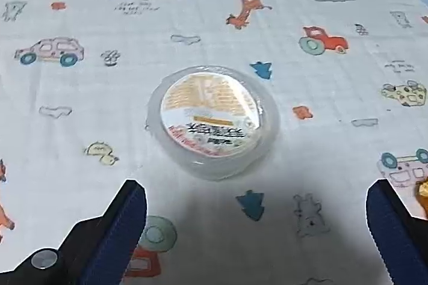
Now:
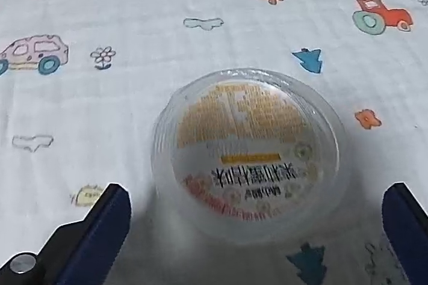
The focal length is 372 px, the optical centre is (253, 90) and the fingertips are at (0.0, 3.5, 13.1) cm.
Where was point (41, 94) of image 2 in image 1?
[62, 80]
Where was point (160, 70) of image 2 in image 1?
[152, 69]
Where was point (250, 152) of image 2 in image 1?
[213, 117]
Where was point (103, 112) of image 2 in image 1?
[110, 95]
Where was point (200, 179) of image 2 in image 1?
[179, 128]
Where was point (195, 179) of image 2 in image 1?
[176, 128]
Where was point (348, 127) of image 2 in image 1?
[286, 116]
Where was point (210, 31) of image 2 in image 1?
[190, 45]
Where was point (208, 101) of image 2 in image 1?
[186, 84]
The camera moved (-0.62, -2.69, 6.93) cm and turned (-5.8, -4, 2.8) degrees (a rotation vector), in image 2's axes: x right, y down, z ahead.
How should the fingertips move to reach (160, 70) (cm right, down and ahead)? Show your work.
Match in image 1: (152, 69)
Lens distortion: small
With the camera's turn undone = (152, 69) rotated by (5.8, 4, -2.8) degrees = (177, 36)
Shift in y = 36 − 70 = -34 px
Pixels from centre = 36 − 90 = -54 px
Depth = (focal length × move down − pixels from centre × move ahead) / shift = (372 × (-2.69) − (-54) × 6.93) / (-34) = (-1000.68 − (-374.22)) / (-34) = -626.46 / (-34) = 18.4 cm
Right of the camera = (x − centre x) × depth / focal length = (160 − 253) × 18.4 / 372 = -4.6 cm
Down from the camera = (y − centre y) × depth / focal length = (70 − 90) × 18.4 / 372 = -1.0 cm
From the fingertips = (right, down, depth) − fingertips = (-4.6, -1.0, 18.4) − (0.0, 3.5, 13.1) = (-4.6, -4.5, 5.3) cm
Between the fingers? no
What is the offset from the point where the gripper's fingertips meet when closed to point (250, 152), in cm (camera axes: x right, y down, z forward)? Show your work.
Match in image 1: (213, 117)
Lens distortion: small
With the camera's turn undone = (213, 117) rotated by (5.8, 4, -2.8) degrees = (240, 81)
Shift in y = 81 − 152 = -71 px
Pixels from centre = 81 − 90 = -9 px
Depth = (focal length × move down − pixels from centre × move ahead) / shift = (372 × (-2.69) − (-9) × 6.93) / (-71) = (-1000.68 − (-62.37)) / (-71) = -938.31 / (-71) = 13.2 cm
Right of the camera = (x − centre x) × depth / focal length = (250 − 253) × 13.2 / 372 = -0.1 cm
Down from the camera = (y − centre y) × depth / focal length = (152 − 90) × 13.2 / 372 = 2.2 cm
From the fingertips = (right, down, depth) − fingertips = (-0.1, 2.2, 13.2) − (0.0, 3.5, 13.1) = (-0.1, -1.3, 0.1) cm
Between the fingers? maybe
